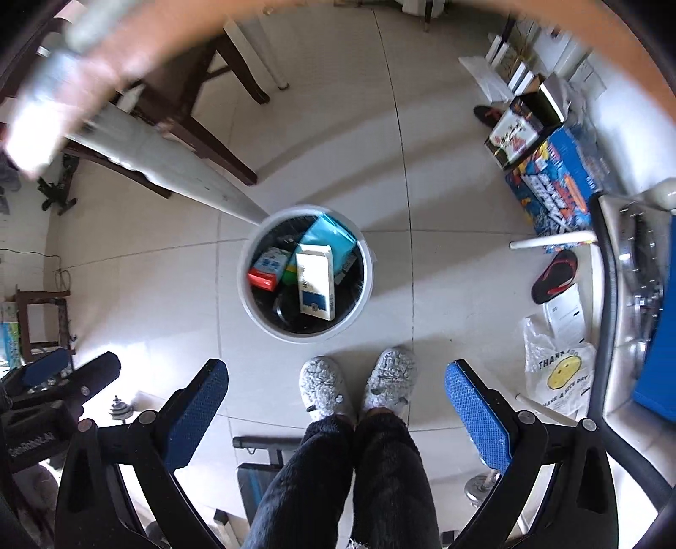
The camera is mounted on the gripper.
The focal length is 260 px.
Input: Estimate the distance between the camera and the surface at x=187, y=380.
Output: about 31 inches
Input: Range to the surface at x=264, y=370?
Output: about 30 inches
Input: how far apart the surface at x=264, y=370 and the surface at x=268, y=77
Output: about 44 inches
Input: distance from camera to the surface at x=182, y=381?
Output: about 31 inches
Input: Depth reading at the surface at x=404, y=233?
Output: about 28 inches
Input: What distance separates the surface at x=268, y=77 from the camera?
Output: about 31 inches
